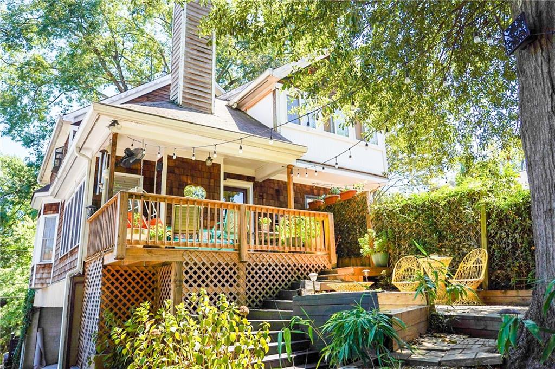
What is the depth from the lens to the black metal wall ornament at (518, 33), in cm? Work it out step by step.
Edges: (505, 51), (535, 33)
Actual size parallel to the image plane ≈ 29.9 cm
Size in the image = sqrt((535 - 505)^2 + (51 - 33)^2) = 35 px
Focal length ≈ 420 px
Distance from the camera = focal length * actual size / size in the image = 420 * 29.9 / 35 = 358.8 cm
